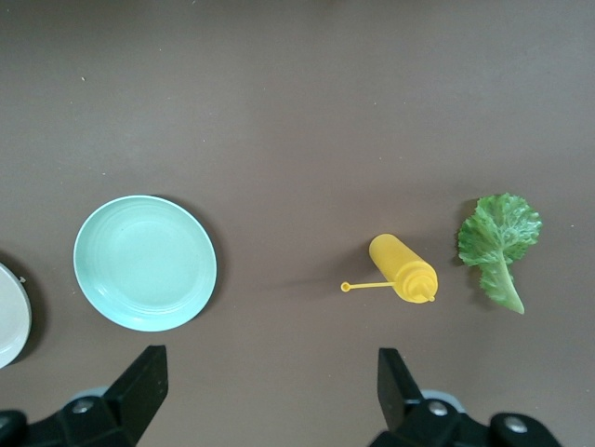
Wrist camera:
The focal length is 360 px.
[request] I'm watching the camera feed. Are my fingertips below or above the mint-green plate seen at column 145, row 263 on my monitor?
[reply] In the 2D image, the fingertips are below the mint-green plate seen at column 145, row 263.
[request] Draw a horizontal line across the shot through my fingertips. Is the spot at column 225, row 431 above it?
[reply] No.
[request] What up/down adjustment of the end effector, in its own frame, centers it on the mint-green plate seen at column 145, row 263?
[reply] It's 0.037 m down in the gripper's frame.
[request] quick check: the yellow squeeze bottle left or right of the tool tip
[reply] Right, no doubt.
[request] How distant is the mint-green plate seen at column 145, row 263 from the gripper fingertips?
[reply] Around 0.416 m, I'd say.
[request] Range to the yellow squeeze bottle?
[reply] I'd estimate 0.384 m.
